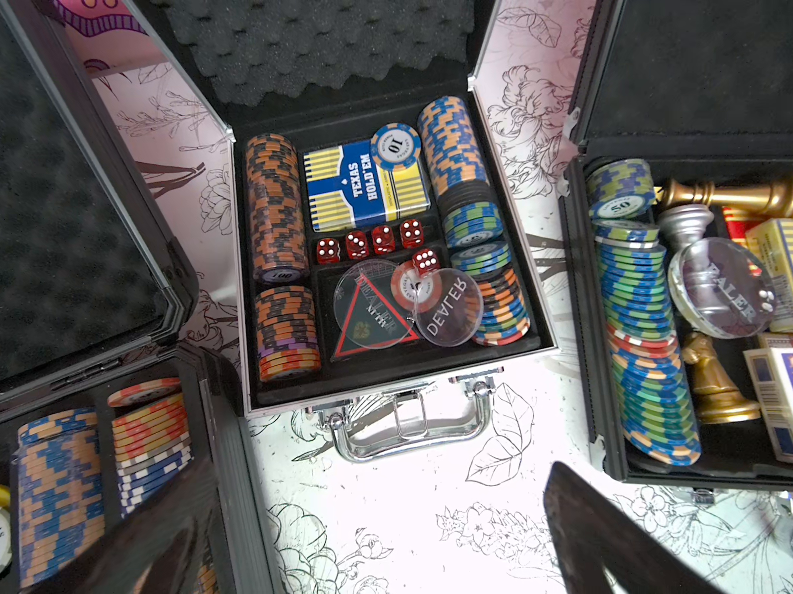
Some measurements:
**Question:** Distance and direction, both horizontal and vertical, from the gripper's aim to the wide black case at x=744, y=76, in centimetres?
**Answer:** Right: 24.1 cm, up: 10.7 cm.

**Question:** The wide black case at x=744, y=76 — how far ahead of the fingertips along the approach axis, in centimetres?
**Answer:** 19.4 cm.

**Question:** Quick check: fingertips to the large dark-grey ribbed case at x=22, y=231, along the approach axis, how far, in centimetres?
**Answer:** 12.3 cm.

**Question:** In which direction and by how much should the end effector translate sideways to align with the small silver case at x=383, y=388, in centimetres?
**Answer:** Right: 0.2 cm.

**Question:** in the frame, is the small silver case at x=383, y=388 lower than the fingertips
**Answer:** No.

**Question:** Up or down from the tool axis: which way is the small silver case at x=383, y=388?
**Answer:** Down.

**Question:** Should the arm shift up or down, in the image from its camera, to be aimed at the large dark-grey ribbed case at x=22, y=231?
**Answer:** Up.

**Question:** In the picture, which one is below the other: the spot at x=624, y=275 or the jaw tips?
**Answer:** The jaw tips.

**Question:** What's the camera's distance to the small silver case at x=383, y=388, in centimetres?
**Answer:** 20.7 cm.

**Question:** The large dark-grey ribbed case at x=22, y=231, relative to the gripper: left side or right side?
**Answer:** Left.

